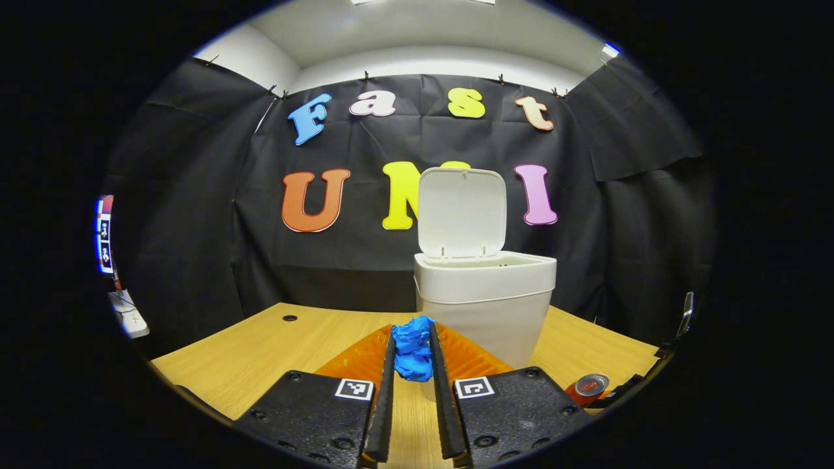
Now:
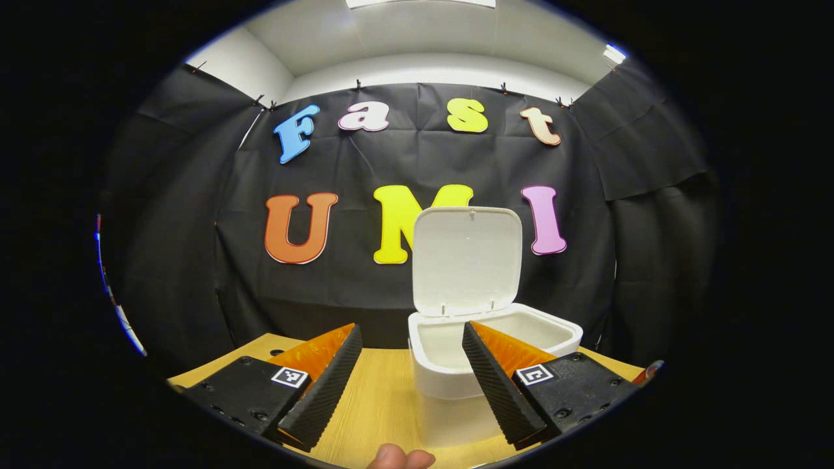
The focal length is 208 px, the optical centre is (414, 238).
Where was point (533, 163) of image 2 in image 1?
[527, 145]
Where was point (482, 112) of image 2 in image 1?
[480, 100]
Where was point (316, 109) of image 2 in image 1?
[328, 97]
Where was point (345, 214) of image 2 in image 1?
[356, 187]
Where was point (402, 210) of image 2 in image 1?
[408, 182]
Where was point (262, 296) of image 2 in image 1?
[277, 265]
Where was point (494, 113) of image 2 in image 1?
[491, 101]
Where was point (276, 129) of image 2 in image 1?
[290, 115]
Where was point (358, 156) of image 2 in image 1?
[368, 137]
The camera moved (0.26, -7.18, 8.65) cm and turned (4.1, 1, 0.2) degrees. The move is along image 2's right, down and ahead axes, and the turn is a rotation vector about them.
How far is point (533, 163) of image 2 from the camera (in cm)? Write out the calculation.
Match in image 1: (527, 145)
Lens distortion: too large to triangulate
Depth by eye ≈ 72.8 cm
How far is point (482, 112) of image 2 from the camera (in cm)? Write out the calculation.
Match in image 1: (480, 100)
Lens distortion: too large to triangulate
Depth by eye ≈ 78.1 cm
